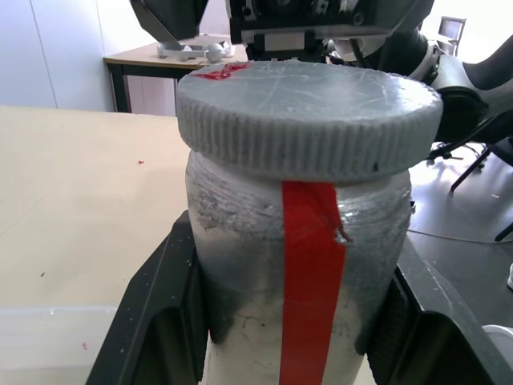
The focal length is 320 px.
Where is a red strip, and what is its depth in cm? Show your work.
Position in the image: (321, 276)
Endpoints: (284, 283), (340, 284)
Span in the image = sqrt((340 - 284)^2 + (284 - 283)^2) = 56 px
True span ≈ 1.0 cm
Distance = focal length * true span / span in the image = 320 * 1.0 / 56 = 5.7 cm
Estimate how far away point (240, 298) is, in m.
0.062
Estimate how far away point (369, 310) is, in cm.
6.3
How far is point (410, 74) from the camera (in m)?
0.299
